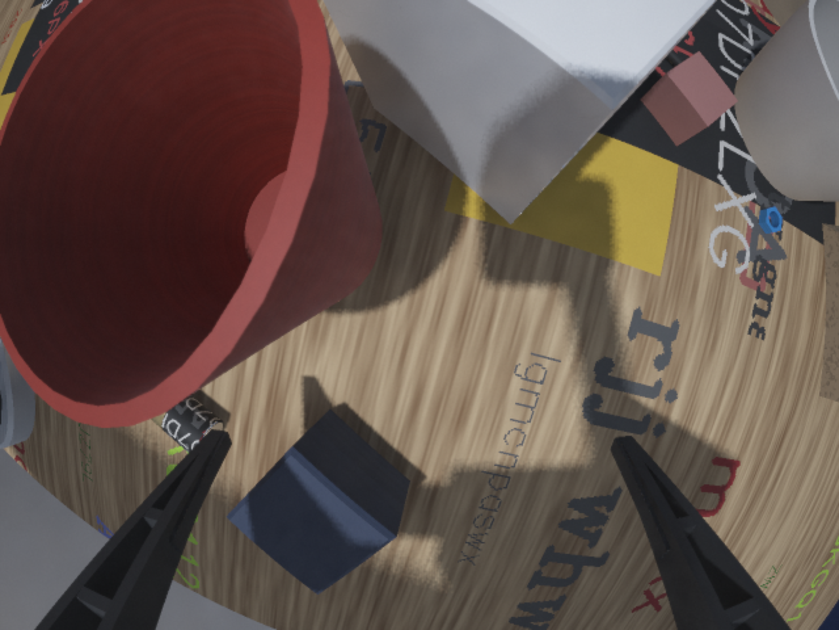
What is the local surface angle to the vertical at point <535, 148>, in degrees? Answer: 0
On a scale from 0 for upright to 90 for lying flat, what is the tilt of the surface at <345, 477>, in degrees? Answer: 0
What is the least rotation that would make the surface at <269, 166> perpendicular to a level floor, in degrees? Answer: 7
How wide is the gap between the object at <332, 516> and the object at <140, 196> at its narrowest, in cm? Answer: 3.0
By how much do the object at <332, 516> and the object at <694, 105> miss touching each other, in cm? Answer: 15.5
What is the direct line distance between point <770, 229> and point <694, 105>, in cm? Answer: 6.1
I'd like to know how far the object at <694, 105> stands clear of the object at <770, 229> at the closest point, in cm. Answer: 4.1
